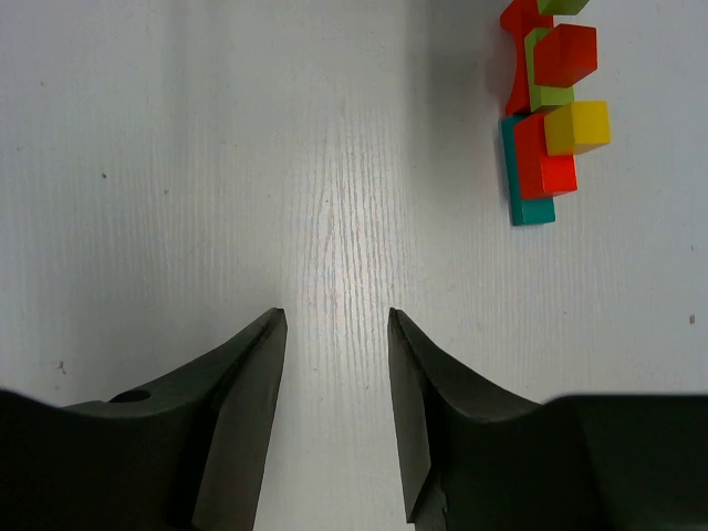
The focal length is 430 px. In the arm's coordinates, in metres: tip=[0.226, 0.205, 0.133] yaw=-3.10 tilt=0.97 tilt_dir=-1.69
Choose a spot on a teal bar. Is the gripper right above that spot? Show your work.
Teal bar: pixel (539, 210)
Spot straight below the gripper: (298, 311)
Gap right in the image ≈ 0.158 m
Gap up in the image ≈ 0.069 m
Image right, in the arm's axes = (cos(yaw), sin(yaw)) = (cos(-3.10), sin(-3.10)) = (-0.999, -0.042)
Image up, in the arm's axes = (-sin(yaw), cos(yaw)) = (0.042, -0.999)
Move = gap right × image right + gap up × image up = 0.158 × (-0.999, -0.042) + 0.069 × (0.042, -0.999) = (-0.155, -0.076) m
New position = tip + move = (0.226, 0.205) + (-0.155, -0.076) = (0.071, 0.129) m
Distance to move = √((-0.155)² + (-0.076)²) = 0.173 m
Lined up (within 0.02 m)? 0.173 ≥ 0.02, so no
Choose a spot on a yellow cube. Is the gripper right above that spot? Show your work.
Yellow cube: pixel (579, 126)
Spot straight below the gripper: (298, 311)
Gap right in the image ≈ 0.149 m
Gap up in the image ≈ 0.107 m
Image right, in the arm's axes = (cos(yaw), sin(yaw)) = (cos(-3.10), sin(-3.10)) = (-0.999, -0.042)
Image up, in the arm's axes = (-sin(yaw), cos(yaw)) = (0.042, -0.999)
Move = gap right × image right + gap up × image up = 0.149 × (-0.999, -0.042) + 0.107 × (0.042, -0.999) = (-0.144, -0.113) m
New position = tip + move = (0.226, 0.205) + (-0.144, -0.113) = (0.082, 0.092) m
Distance to move = √((-0.144)² + (-0.113)²) = 0.183 m
Lined up (within 0.02 m)? 0.183 ≥ 0.02, so no
